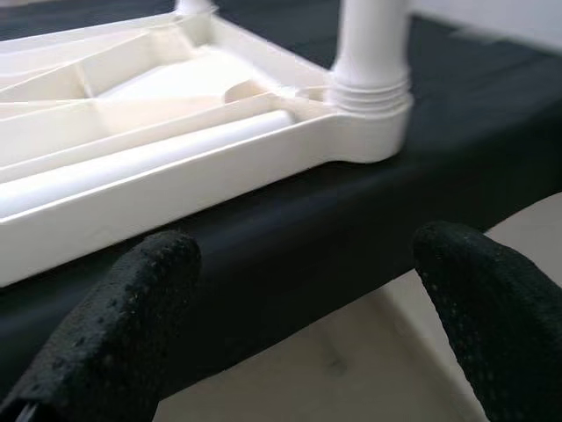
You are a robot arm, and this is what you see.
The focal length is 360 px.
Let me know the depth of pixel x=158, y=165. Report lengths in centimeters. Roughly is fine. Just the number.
19
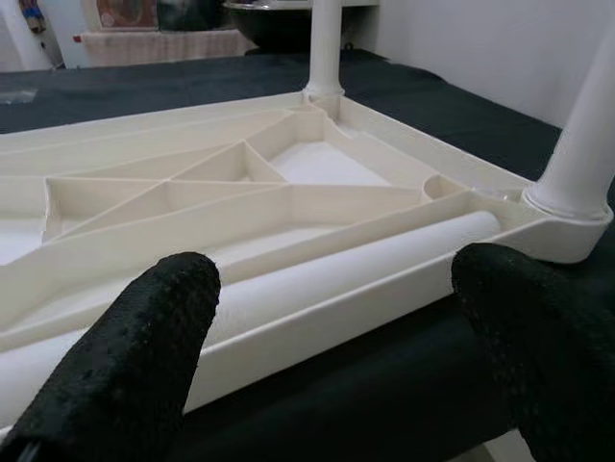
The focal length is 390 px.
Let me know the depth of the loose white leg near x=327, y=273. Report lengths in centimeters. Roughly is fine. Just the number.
21
